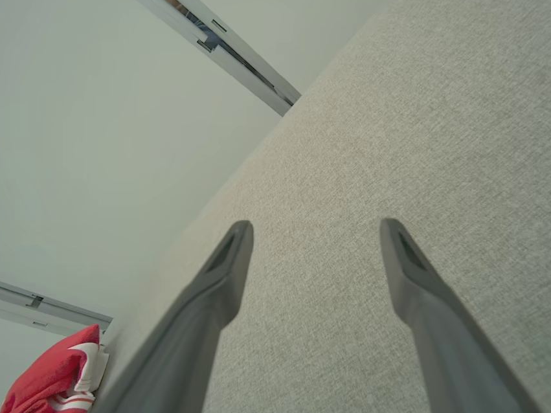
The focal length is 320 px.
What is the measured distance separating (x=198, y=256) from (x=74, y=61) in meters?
0.615

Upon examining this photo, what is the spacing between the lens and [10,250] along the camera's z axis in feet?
3.309

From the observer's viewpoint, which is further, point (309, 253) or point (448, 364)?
point (309, 253)

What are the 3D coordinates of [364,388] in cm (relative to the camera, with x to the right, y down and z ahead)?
(4.8, 9.7, 16.6)

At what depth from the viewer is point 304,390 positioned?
0.193 metres

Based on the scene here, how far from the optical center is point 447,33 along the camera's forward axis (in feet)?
0.797

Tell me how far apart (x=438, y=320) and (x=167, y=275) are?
47.5 centimetres

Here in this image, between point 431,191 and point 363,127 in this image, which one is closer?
point 431,191

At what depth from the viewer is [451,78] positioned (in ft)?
0.701

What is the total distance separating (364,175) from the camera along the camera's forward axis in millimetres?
235

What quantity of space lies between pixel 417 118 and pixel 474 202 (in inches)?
3.41

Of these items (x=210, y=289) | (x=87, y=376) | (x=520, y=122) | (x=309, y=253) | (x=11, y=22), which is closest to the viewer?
(x=210, y=289)

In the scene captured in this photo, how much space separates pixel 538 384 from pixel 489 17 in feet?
0.783

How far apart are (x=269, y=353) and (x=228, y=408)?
5.4cm

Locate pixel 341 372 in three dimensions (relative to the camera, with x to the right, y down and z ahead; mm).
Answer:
(38, 95, 179)

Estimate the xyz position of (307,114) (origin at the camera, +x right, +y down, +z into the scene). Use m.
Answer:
(0.039, -0.111, 0.382)

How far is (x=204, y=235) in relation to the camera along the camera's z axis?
0.444 m

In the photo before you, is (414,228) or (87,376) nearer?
(414,228)

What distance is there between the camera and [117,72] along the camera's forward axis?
758 millimetres

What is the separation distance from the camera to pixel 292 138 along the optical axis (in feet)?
1.237

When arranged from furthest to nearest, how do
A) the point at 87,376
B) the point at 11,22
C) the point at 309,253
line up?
the point at 11,22 → the point at 87,376 → the point at 309,253

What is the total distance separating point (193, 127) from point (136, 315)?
502mm

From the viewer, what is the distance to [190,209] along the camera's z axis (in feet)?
3.246
